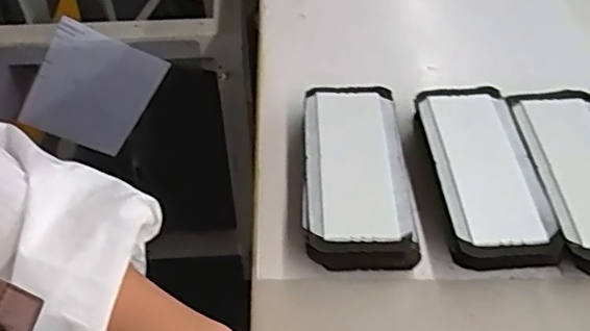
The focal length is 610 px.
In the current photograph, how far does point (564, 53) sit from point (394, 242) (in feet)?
1.50

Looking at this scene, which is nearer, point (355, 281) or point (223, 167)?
point (355, 281)

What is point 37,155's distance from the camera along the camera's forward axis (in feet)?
1.33

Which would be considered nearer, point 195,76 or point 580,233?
point 580,233

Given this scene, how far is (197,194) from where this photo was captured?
1019mm

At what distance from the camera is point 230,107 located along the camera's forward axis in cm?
86.4

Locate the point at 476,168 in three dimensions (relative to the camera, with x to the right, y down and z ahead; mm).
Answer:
(137, 2, 460)

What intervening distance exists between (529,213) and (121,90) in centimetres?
57.2

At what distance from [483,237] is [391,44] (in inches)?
18.06

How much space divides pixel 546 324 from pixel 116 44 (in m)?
0.60

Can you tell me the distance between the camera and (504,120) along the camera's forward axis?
490 millimetres

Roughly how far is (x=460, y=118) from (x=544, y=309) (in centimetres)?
16.5

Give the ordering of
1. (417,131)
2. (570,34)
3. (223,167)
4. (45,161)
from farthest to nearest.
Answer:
(223,167) → (570,34) → (417,131) → (45,161)

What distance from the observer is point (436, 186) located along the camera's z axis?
454 mm

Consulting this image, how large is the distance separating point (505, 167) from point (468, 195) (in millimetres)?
42

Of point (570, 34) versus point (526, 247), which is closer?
point (526, 247)

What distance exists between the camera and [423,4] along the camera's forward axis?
76.8 centimetres

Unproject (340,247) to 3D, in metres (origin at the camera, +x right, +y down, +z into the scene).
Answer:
(0.031, 0.055, 0.412)

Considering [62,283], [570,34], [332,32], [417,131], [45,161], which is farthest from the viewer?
[332,32]

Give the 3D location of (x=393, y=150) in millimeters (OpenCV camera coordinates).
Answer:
(76, -12, 474)

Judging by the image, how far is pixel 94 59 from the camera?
0.79 meters

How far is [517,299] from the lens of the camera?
1.373ft

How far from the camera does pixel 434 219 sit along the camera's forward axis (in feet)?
1.48
